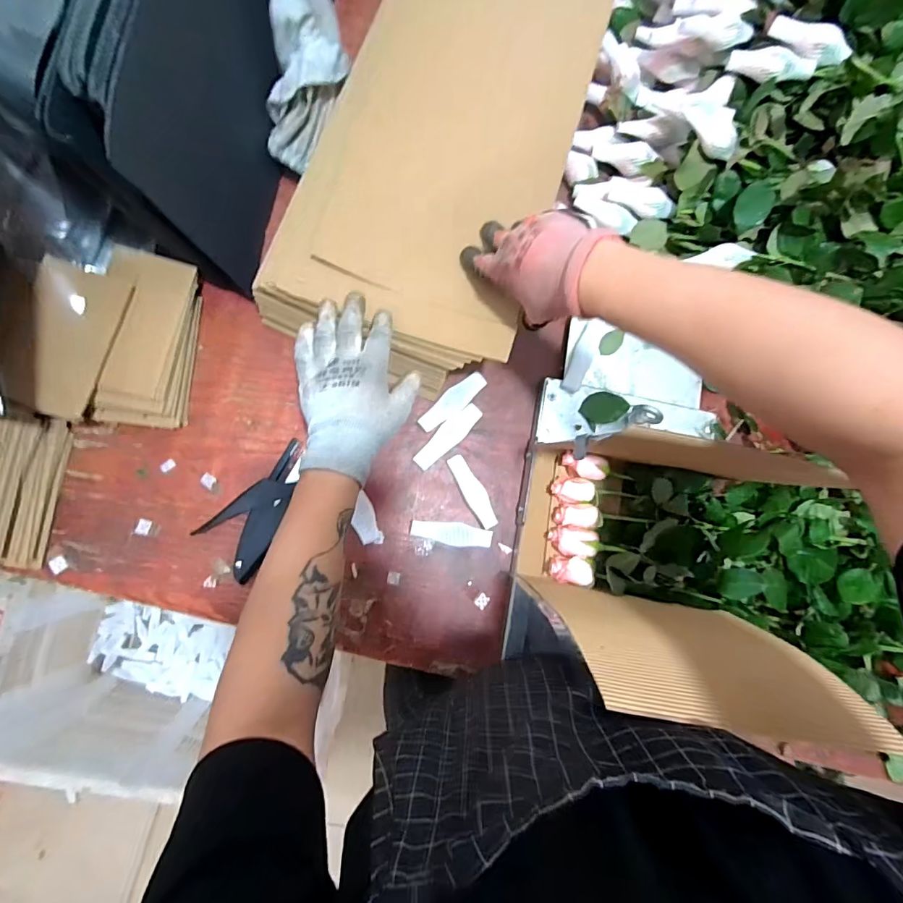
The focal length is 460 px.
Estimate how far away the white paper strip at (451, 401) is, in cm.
52.1
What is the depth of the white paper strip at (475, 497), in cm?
51.8
